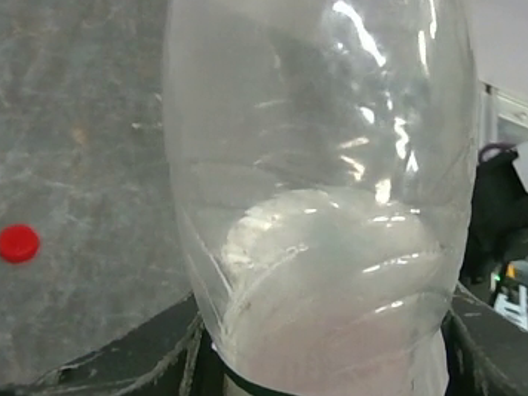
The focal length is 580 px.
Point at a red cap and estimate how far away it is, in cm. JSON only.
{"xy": [17, 243], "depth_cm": 47.9}
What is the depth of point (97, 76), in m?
0.616
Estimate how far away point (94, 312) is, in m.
0.479
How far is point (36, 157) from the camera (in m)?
0.539
